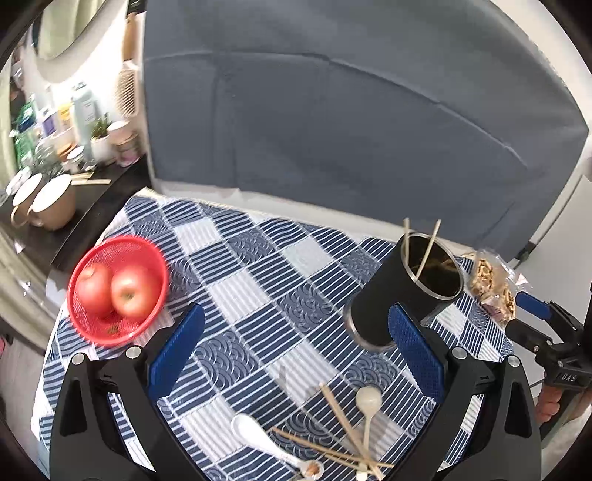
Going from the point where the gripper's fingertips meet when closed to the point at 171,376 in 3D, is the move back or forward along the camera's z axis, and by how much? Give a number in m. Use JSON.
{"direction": "back", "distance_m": 0.062}

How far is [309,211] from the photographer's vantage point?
0.512 metres

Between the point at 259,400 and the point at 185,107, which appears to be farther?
the point at 185,107

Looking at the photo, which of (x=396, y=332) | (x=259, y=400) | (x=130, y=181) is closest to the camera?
(x=396, y=332)

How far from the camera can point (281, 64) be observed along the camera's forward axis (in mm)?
296

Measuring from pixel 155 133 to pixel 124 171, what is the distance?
0.366 ft

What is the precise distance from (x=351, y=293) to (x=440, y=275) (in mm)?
161

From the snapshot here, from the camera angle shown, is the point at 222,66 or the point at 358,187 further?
the point at 358,187

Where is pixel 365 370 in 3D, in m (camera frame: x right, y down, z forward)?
(0.106, 0.192, 0.288)

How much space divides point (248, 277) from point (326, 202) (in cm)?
24.9

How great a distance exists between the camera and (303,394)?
0.252 metres

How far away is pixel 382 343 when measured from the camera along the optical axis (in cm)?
29.7

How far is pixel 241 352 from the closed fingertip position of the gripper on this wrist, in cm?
20.2

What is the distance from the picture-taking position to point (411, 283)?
21.6cm

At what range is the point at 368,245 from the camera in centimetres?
46.7

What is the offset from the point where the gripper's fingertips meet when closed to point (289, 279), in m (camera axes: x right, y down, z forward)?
(-0.009, 0.030, 0.246)

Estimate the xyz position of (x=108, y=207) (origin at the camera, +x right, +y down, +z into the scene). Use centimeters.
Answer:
(-38.7, -7.0, 35.5)

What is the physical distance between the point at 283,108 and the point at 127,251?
0.357 m

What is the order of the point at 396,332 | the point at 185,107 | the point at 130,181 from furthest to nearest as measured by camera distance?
the point at 130,181
the point at 185,107
the point at 396,332

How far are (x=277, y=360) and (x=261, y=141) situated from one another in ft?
1.249

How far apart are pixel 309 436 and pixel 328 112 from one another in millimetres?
498

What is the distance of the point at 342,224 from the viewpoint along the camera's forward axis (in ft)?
1.655

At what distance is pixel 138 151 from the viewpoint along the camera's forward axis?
1.353 feet

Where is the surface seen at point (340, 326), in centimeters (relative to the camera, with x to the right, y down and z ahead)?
(7.1, 13.3, 33.3)

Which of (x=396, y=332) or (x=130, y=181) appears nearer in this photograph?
(x=396, y=332)

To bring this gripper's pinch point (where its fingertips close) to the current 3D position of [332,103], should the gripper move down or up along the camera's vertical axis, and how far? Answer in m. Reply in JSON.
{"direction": "up", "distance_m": 0.272}

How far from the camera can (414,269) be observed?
28.8cm
